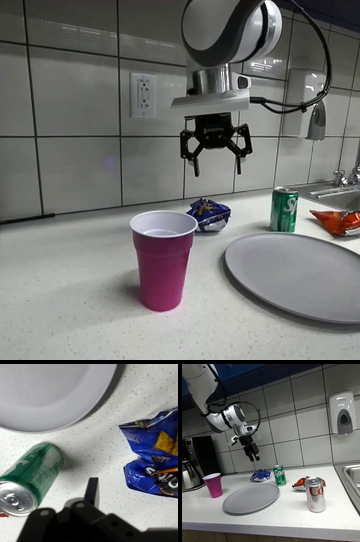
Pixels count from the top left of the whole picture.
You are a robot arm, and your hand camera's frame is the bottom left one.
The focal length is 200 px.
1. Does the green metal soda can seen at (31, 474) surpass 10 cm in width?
No
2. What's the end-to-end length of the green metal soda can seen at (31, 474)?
11.0 cm
